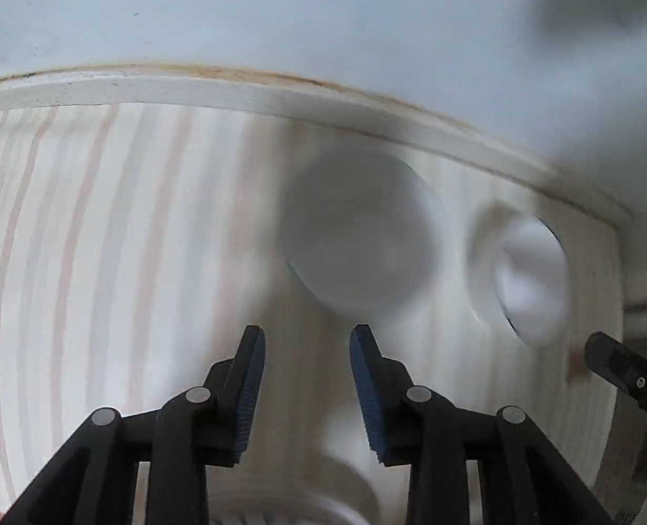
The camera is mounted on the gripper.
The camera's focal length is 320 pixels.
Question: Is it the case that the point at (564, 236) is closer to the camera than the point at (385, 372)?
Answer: no

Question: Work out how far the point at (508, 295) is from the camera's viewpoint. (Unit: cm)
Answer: ~30.0cm

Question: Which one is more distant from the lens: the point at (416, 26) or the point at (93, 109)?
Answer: the point at (93, 109)

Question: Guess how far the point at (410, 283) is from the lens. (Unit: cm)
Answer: ~28.9cm

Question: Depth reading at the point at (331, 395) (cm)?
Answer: ~25.5cm

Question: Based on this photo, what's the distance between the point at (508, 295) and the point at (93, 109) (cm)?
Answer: ~47.8cm

